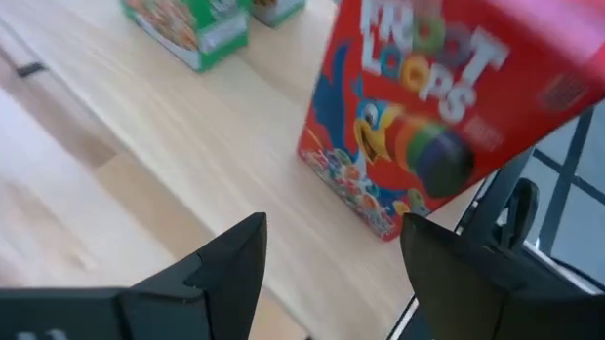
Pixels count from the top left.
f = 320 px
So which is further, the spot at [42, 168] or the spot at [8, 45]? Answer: the spot at [8, 45]
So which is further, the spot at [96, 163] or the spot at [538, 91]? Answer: the spot at [96, 163]
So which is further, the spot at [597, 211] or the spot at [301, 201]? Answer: the spot at [597, 211]
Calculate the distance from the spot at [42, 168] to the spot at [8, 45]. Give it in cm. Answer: about 16.8 centimetres
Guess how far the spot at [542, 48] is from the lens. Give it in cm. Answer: about 6.6 centimetres
